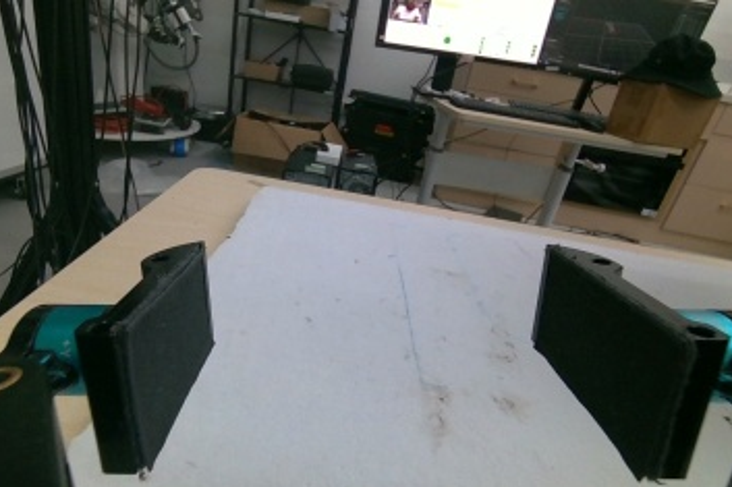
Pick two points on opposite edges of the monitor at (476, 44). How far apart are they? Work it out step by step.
Real span ~ 61.8 cm
Edge pixels: (380, 44), (542, 44)
Apparent span = 542 - 380 = 162 px
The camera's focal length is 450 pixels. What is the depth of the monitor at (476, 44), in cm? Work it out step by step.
Depth = focal length * real span / apparent span = 450 * 61.8 / 162 = 171.7 cm
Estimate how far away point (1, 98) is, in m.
1.809
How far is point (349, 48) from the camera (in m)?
3.117
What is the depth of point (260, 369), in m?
0.222
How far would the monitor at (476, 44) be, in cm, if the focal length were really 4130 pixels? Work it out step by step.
Depth = focal length * real span / apparent span = 4130 * 61.8 / 162 = 1575.5 cm
